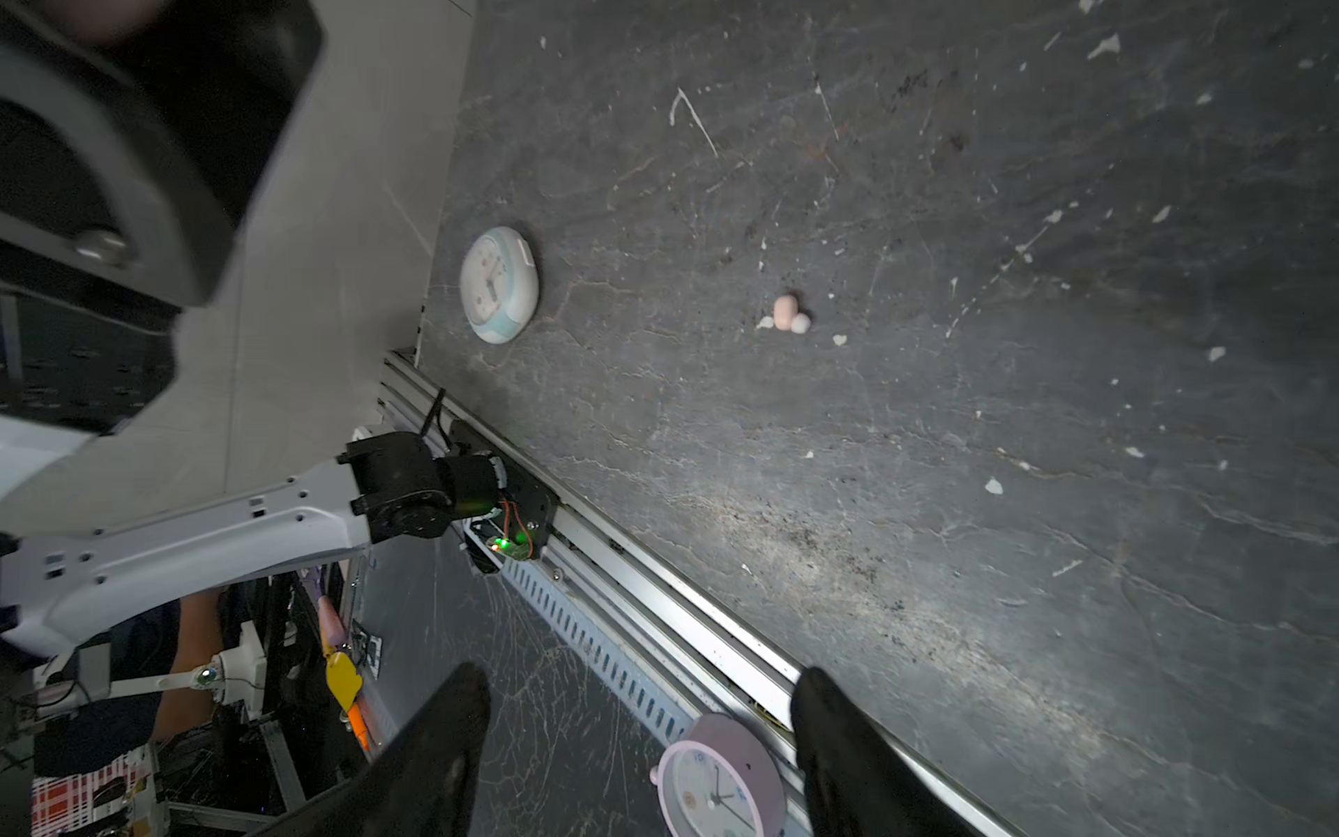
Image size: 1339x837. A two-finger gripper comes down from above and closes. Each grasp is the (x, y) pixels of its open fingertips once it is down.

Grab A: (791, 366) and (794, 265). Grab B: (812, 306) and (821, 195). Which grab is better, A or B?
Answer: A

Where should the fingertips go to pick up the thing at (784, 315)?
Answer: [[768, 338], [818, 297]]

